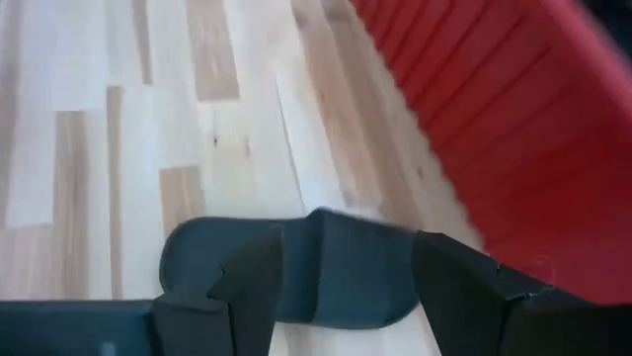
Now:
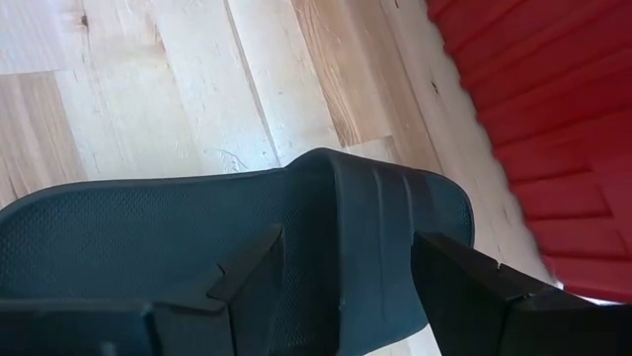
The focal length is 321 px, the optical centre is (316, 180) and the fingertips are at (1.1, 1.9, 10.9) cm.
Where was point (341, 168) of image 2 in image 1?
[328, 219]
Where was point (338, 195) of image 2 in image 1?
[324, 235]
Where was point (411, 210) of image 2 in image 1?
[371, 247]
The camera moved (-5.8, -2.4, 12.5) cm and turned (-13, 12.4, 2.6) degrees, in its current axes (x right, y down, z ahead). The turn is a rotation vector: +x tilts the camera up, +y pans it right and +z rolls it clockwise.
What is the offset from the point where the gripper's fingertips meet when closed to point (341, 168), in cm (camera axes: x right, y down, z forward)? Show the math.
In image 1: (328, 219)
Lens distortion: small
With the camera's turn undone = (328, 219) rotated by (13, -12.4, -2.6) degrees = (258, 147)
Disparity in x = 258 − 341 = -83 px
Pixels from centre = 258 − 316 = -58 px
Depth = (focal length × move right − pixels from centre × move ahead) ÷ disparity = (321 × (-5.8) − (-58) × 12.5) ÷ (-83) = (-1861.8 − (-725)) ÷ (-83) = -1136.8 ÷ (-83) = 13.7 cm
Right of the camera = (x − centre x) × depth ÷ focal length = (341 − 316) × 13.7 ÷ 321 = 1.1 cm
Down from the camera = (y − centre y) × depth ÷ focal length = (168 − 180) × 13.7 ÷ 321 = -0.5 cm
From the fingertips = (right, down, depth) − fingertips = (1.1, -0.5, 13.7) − (1.1, 1.9, 10.9) = (0.0, -2.4, 2.8) cm
Is that point where the fingertips would close? no
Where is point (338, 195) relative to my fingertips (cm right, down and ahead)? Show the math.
In image 1: (324, 235)
Lens distortion: small
With the camera's turn undone = (324, 235) rotated by (13, -12.4, -2.6) degrees = (255, 163)
Disparity in x = 255 − 338 = -83 px
Pixels from centre = 255 − 316 = -61 px
Depth = (focal length × move right − pixels from centre × move ahead) ÷ disparity = (321 × (-5.8) − (-61) × 12.5) ÷ (-83) = (-1861.8 − (-762.5)) ÷ (-83) = -1099.3 ÷ (-83) = 13.2 cm
Right of the camera = (x − centre x) × depth ÷ focal length = (338 − 316) × 13.2 ÷ 321 = 0.9 cm
Down from the camera = (y − centre y) × depth ÷ focal length = (195 − 180) × 13.2 ÷ 321 = 0.6 cm
From the fingertips = (right, down, depth) − fingertips = (0.9, 0.6, 13.2) − (1.1, 1.9, 10.9) = (-0.2, -1.3, 2.3) cm
Is that point where the fingertips would close? no
